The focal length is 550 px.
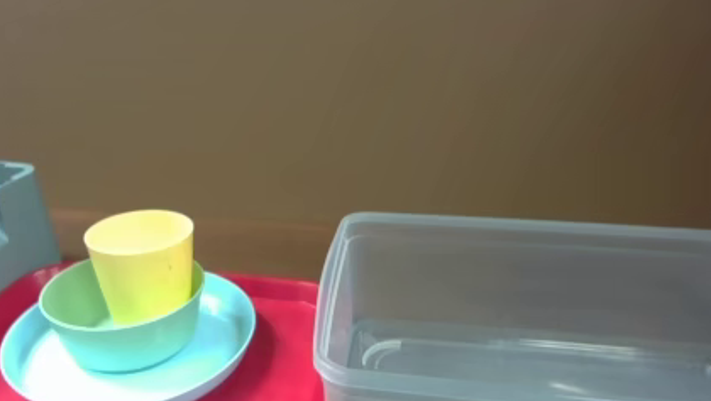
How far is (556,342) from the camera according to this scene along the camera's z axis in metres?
0.418

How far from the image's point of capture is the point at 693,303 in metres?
0.395

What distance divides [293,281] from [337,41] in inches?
9.85

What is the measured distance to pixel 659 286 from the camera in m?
0.391

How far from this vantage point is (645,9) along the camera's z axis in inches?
20.86

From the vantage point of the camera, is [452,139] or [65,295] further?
[452,139]

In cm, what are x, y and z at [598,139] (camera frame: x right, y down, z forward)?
(23.9, -5.9, 57.6)

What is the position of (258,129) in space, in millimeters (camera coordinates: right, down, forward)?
(-108, -78, 604)

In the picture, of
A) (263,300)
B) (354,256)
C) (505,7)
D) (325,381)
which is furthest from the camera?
(505,7)

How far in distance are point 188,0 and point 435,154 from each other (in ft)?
0.986

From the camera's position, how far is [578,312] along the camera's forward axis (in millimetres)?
406

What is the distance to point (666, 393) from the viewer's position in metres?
0.378

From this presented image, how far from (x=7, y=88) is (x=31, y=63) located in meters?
0.048

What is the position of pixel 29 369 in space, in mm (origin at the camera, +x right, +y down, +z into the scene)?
(-228, 118, 355)

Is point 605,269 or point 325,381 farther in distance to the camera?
point 605,269

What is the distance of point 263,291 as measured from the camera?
1.530 ft

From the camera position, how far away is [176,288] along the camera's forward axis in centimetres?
36.9

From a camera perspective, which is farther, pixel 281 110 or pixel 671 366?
pixel 281 110

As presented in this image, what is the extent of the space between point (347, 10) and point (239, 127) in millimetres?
168

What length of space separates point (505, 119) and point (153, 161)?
39.2cm

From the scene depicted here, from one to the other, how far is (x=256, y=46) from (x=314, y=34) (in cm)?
6.1

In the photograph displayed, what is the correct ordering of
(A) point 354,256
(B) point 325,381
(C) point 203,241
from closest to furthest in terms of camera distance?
(B) point 325,381 → (A) point 354,256 → (C) point 203,241

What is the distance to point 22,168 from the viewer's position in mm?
492
